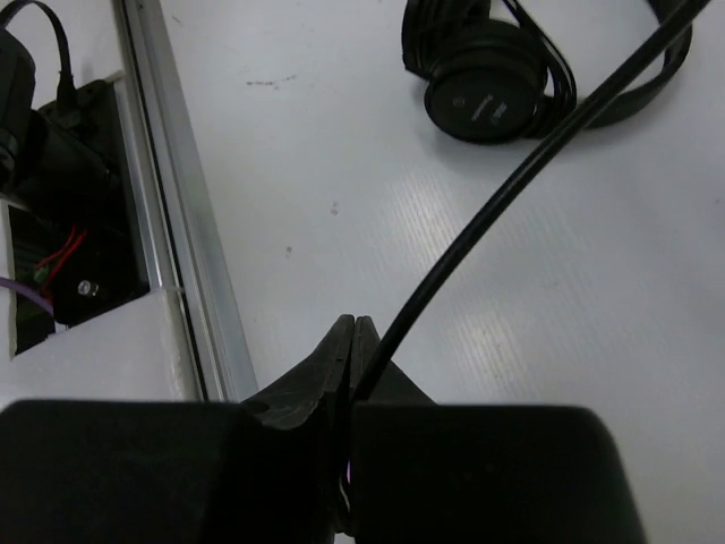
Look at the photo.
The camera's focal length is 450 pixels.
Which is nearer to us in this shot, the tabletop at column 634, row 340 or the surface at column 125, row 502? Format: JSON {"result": "surface at column 125, row 502"}
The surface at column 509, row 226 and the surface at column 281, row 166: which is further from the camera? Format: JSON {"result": "surface at column 281, row 166"}
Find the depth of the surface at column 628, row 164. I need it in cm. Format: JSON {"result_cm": 26.0}
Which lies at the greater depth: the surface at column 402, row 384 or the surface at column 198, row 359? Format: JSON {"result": "surface at column 198, row 359"}
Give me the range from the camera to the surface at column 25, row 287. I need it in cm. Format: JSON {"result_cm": 32.6}
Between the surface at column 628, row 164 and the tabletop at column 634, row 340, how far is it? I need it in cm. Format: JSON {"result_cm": 10.4}
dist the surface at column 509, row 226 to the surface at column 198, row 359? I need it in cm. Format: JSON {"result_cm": 21.5}
